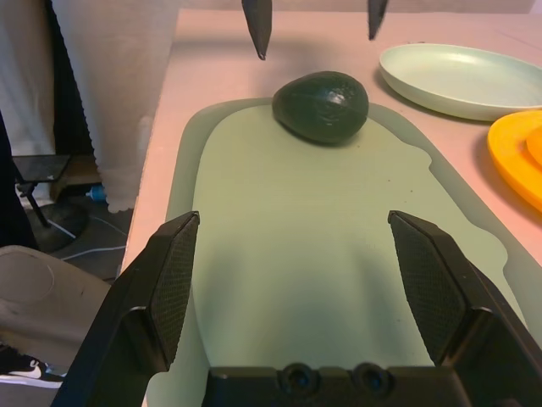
How far off is pixel 24,56 from whoever took this picture? Use a full sentence. Relative to the camera, pixel 24,56 sits at a depth of 93 cm.
What is the depth value of pixel 223,142? Use a full sentence. In this image, the depth of pixel 223,142 is roughly 30 cm.
Checking: how far is pixel 514,164 from my camera right now? Use a full sentence. Measured from the camera, pixel 514,164 is 26 cm away.
quick check: pixel 297,248 or pixel 330,331 closer to cam? Use a full sentence. Weighing pixel 297,248 against pixel 330,331 for camera distance, the nearer is pixel 330,331.
